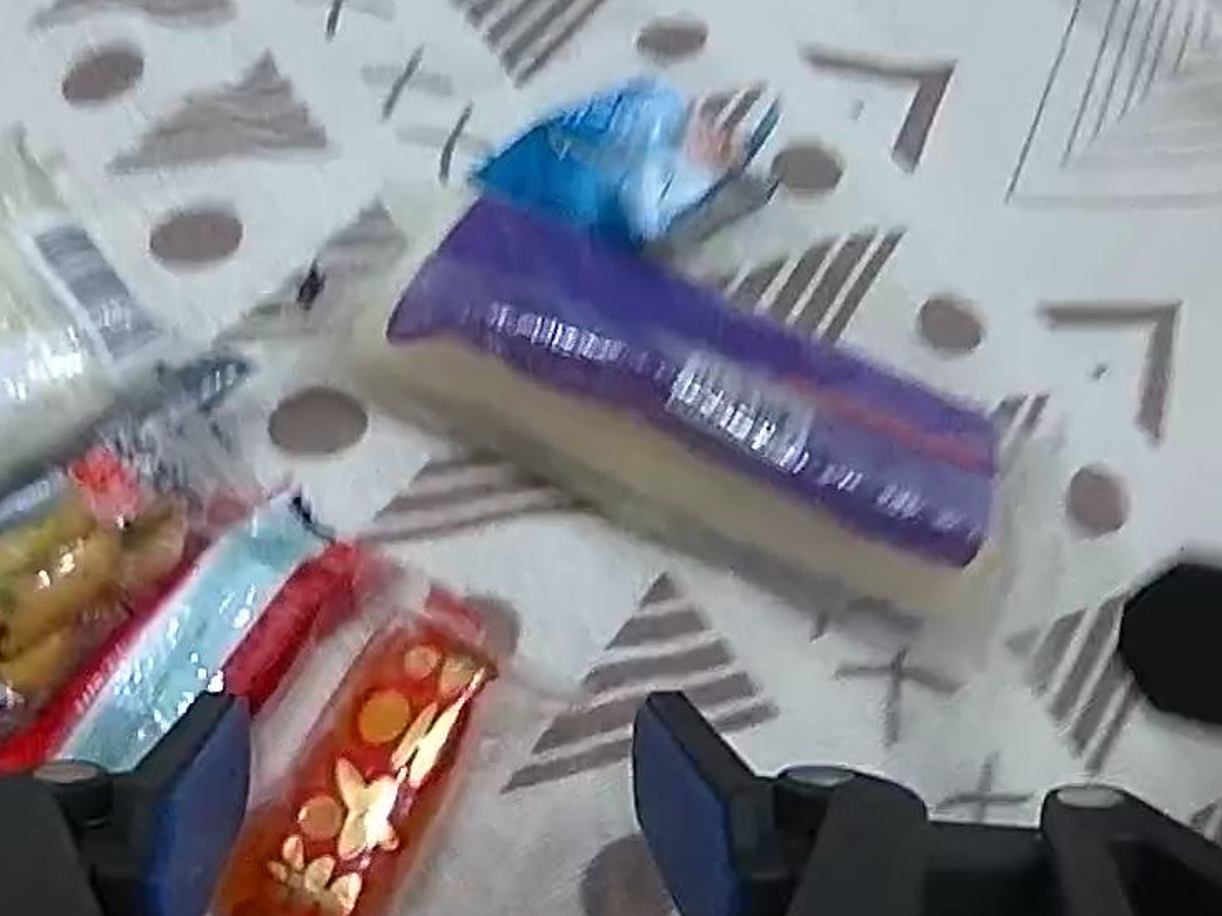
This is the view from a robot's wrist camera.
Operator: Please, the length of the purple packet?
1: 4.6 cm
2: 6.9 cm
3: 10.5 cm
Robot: 3
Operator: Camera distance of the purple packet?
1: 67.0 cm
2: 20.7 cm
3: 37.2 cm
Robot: 2
